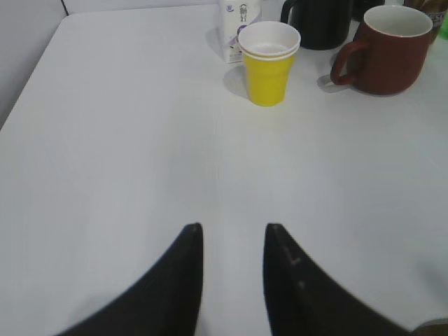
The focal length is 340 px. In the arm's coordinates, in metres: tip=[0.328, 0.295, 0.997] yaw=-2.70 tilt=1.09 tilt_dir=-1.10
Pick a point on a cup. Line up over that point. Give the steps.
Cup: at (385, 56)
Where the gripper would land: below the picture
Offset right in the picture ≈ 0.176 m
Offset up in the picture ≈ 0.304 m
Picture right, in the arm's axes = (cos(yaw), sin(yaw)) = (cos(-2.70), sin(-2.70)) = (-0.904, -0.427)
Picture up, in the arm's axes = (-sin(yaw), cos(yaw)) = (0.427, -0.904)
Move = offset right × picture right + offset up × picture up = 0.176 × (-0.904, -0.427) + 0.304 × (0.427, -0.904) = (-0.029, -0.350) m
Target = tip + move = (0.328, 0.295) + (-0.029, -0.350) = (0.299, -0.055) m
Length of the move = √((-0.029)² + (-0.350)²) = 0.351 m
Lined up to begin with (within 0.02 m)? 0.351 ≥ 0.02, so no
